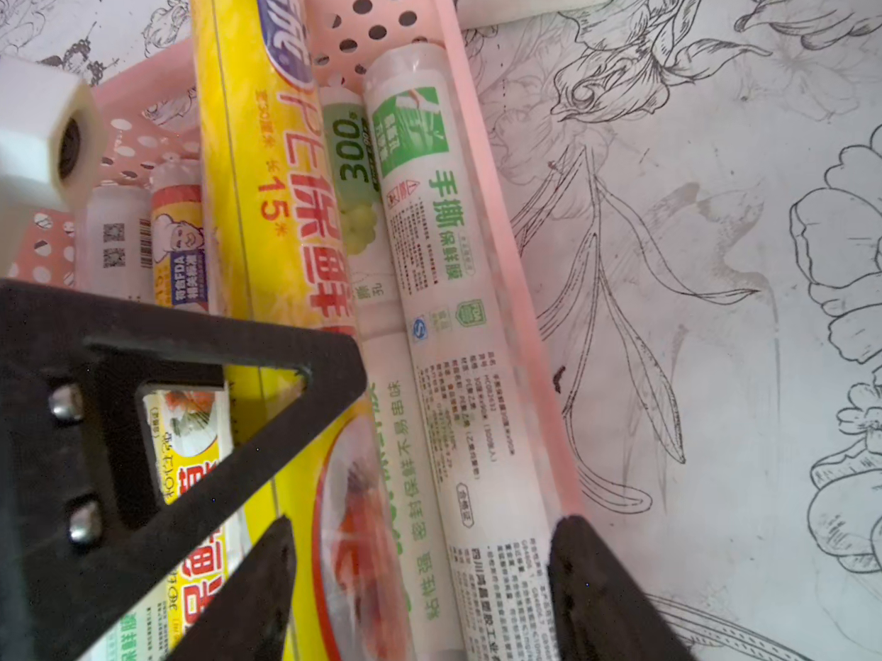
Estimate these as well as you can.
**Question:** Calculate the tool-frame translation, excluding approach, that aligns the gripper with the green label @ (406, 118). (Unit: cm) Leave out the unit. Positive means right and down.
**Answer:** [-1.0, -5.2]

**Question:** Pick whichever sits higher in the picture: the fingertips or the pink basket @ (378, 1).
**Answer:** the pink basket @ (378, 1)

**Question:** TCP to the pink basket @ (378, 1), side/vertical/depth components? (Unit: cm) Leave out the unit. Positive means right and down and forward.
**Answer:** [-2.2, -9.4, +16.4]

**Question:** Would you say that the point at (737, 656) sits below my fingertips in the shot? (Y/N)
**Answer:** Y

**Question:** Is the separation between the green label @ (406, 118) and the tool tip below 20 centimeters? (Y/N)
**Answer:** Y

